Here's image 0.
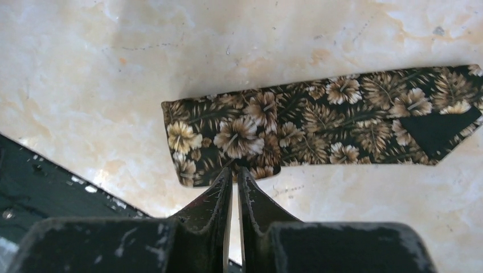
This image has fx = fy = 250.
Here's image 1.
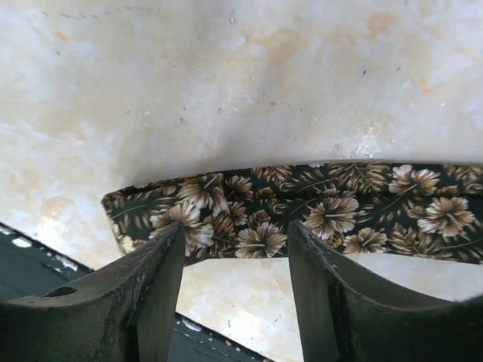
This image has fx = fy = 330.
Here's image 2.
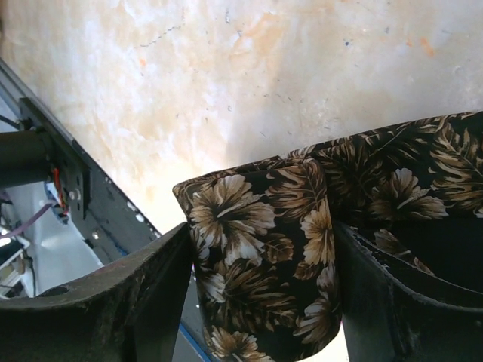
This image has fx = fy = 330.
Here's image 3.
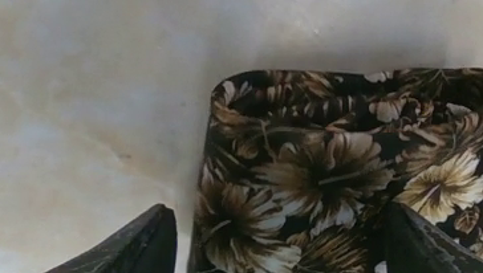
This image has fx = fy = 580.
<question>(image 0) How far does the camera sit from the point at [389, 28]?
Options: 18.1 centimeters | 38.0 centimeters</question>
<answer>18.1 centimeters</answer>
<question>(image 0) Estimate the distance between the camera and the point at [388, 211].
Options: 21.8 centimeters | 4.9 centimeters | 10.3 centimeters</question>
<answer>21.8 centimeters</answer>
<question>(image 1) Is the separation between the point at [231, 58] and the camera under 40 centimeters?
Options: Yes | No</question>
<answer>Yes</answer>
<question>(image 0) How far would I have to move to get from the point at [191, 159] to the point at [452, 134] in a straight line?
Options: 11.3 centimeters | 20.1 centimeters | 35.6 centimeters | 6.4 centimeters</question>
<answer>20.1 centimeters</answer>
